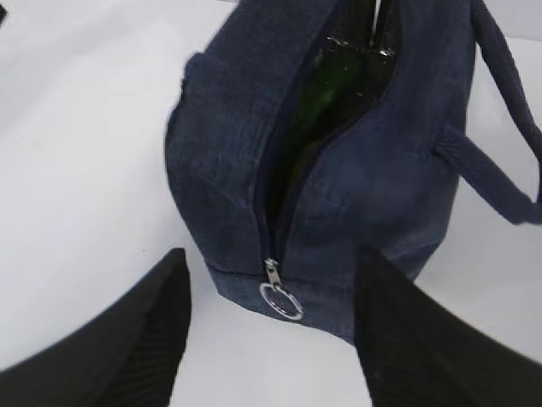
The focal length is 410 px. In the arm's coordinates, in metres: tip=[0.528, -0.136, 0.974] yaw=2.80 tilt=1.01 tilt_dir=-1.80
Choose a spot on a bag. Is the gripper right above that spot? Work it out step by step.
Bag: at (375, 186)
Going straight down, the gripper lands at: (315, 380)
Gap right in the image ≈ 0.040 m
Gap up in the image ≈ 0.051 m
Image right, in the arm's axes = (cos(yaw), sin(yaw)) = (cos(2.80), sin(2.80)) = (-0.942, 0.335)
Image up, in the arm's axes = (-sin(yaw), cos(yaw)) = (-0.335, -0.942)
Move = gap right × image right + gap up × image up = 0.040 × (-0.942, 0.335) + 0.051 × (-0.335, -0.942) = (-0.055, -0.035) m
New position = tip + move = (0.528, -0.136) + (-0.055, -0.035) = (0.473, -0.171) m
Distance to move = √((-0.055)² + (-0.035)²) = 0.065 m
Lined up (within 0.02 m)? 0.065 ≥ 0.02, so no
